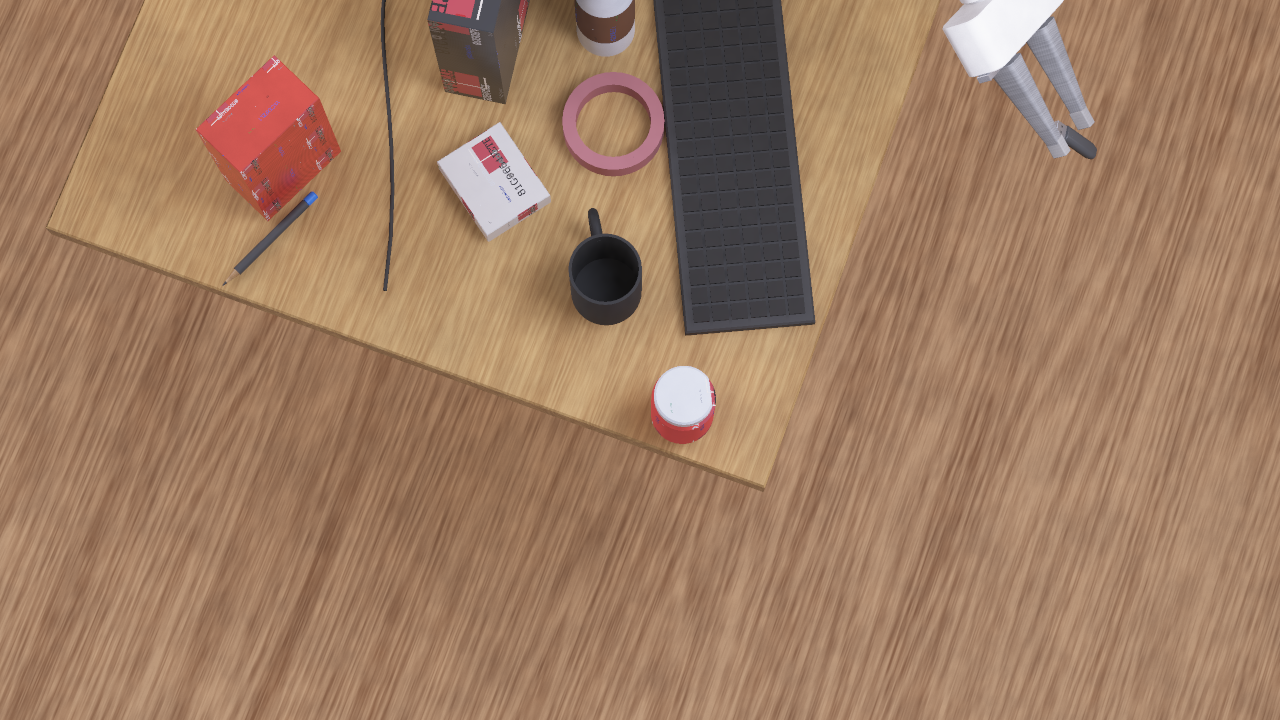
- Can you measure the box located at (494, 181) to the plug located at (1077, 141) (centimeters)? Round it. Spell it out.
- Sixty-three centimetres
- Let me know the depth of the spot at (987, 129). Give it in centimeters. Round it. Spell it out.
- Three hundred twenty centimetres
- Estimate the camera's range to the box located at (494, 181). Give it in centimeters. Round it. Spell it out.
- Two hundred forty-one centimetres
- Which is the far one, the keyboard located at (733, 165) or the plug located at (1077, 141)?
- The keyboard
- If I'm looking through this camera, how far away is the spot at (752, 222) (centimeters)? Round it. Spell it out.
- Two hundred forty-two centimetres
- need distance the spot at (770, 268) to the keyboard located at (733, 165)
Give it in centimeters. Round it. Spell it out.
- Eleven centimetres
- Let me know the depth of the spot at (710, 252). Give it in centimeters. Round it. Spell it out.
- Two hundred forty-one centimetres
